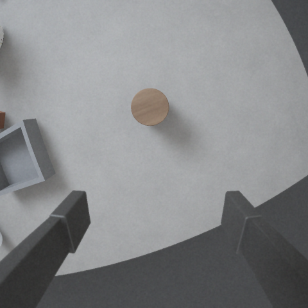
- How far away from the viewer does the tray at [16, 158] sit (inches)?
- 10 inches
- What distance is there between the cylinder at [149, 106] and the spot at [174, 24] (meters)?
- 0.13 meters
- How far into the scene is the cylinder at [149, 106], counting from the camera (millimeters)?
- 196 millimeters
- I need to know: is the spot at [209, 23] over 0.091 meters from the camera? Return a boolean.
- true
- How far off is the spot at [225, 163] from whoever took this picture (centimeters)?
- 26 centimeters
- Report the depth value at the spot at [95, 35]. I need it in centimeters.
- 23 centimeters
